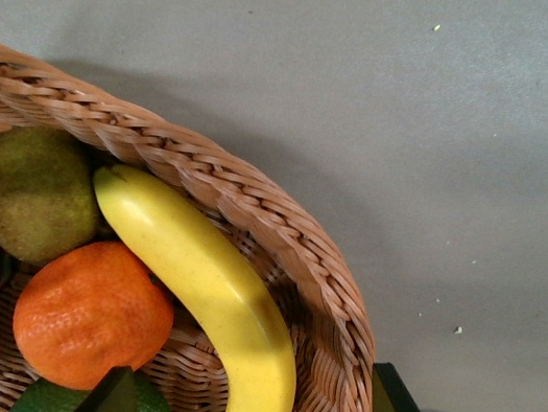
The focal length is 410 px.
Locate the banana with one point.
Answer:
[210, 301]

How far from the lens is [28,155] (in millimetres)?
191

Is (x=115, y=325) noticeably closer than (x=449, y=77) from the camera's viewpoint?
Yes

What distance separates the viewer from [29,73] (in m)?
0.17

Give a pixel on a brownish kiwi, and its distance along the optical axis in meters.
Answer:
[36, 191], 0.190 meters

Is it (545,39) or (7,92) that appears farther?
(545,39)

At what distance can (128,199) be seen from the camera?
0.646ft

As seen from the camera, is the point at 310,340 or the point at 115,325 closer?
the point at 115,325

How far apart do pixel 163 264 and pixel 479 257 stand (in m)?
0.18

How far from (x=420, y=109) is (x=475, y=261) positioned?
0.10 metres

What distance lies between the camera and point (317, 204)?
0.24 m

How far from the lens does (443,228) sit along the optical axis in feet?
0.78

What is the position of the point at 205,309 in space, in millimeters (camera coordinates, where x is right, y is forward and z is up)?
(-34, 199, -51)

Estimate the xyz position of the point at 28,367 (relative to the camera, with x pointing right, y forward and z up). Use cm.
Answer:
(-16.0, 25.9, -10.5)

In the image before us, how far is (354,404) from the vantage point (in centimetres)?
18.6

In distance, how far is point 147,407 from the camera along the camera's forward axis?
0.22 metres

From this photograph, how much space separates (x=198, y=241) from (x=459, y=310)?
0.17 metres

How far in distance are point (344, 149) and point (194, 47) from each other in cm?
10.0

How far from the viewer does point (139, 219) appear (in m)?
0.20
